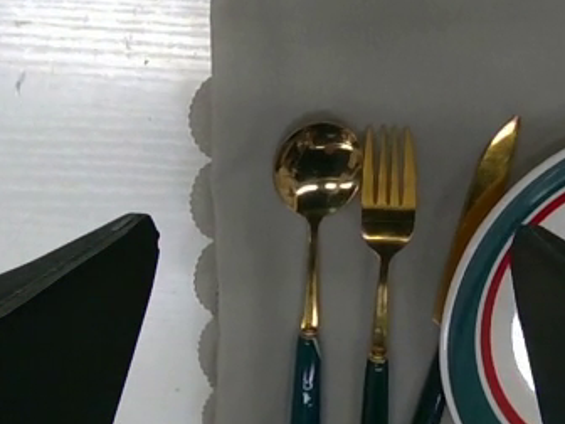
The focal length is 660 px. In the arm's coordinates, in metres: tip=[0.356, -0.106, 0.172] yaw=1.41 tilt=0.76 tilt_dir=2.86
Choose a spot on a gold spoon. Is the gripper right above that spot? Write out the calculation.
Gold spoon: pixel (316, 164)
Spot straight below the gripper: (308, 160)
Gap right in the image ≈ 0.004 m
Gap up in the image ≈ 0.000 m
Image right, in the arm's axes = (cos(yaw), sin(yaw)) = (cos(1.41), sin(1.41)) = (0.160, 0.987)
Image up, in the arm's axes = (-sin(yaw), cos(yaw)) = (-0.987, 0.160)
Move = gap right * image right + gap up * image up = 0.004 * (0.160, 0.987) + 0.000 * (-0.987, 0.160) = (0.001, 0.004) m
New position = tip + move = (0.356, -0.106) + (0.001, 0.004) = (0.357, -0.102) m
Distance to move = sqrt(0.001^2 + 0.004^2) = 0.004 m
Lined up (within 0.02 m)? 0.004 < 0.02, so yes
